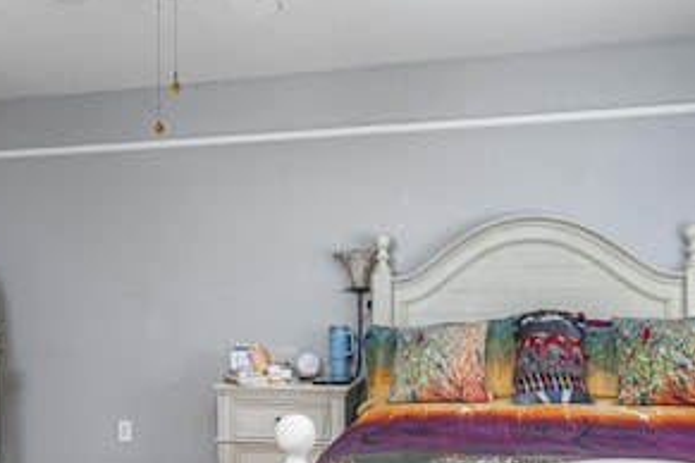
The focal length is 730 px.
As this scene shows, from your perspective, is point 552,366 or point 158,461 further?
point 158,461

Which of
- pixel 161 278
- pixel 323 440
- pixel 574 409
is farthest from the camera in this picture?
pixel 161 278

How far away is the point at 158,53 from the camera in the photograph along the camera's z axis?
3.85 meters

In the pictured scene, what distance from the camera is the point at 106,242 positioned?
14.3 ft

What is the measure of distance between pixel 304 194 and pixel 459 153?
0.89 metres

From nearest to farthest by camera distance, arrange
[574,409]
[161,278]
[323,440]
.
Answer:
[574,409] < [323,440] < [161,278]

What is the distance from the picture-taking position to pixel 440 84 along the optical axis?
4.11 m

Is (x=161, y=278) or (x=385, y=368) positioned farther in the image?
(x=161, y=278)

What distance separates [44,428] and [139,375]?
729mm

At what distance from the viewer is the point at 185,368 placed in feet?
13.8

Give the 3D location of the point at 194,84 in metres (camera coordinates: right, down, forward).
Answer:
(-0.93, -0.87, 4.35)

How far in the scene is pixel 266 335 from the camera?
414cm

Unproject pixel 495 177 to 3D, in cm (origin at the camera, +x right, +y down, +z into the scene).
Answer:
(77, -28, 401)

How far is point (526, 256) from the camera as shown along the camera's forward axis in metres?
3.81

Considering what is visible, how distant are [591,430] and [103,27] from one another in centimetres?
275

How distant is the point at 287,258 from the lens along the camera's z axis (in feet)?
13.7

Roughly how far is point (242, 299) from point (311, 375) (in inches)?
25.4

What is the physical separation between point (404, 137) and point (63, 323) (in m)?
2.37

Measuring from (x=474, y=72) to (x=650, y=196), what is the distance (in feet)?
3.65

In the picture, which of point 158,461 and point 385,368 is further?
point 158,461

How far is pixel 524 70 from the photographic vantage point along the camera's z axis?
4045 mm

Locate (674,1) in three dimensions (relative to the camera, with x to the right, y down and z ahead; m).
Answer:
(1.41, -1.00, 3.42)

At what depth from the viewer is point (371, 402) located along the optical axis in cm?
330
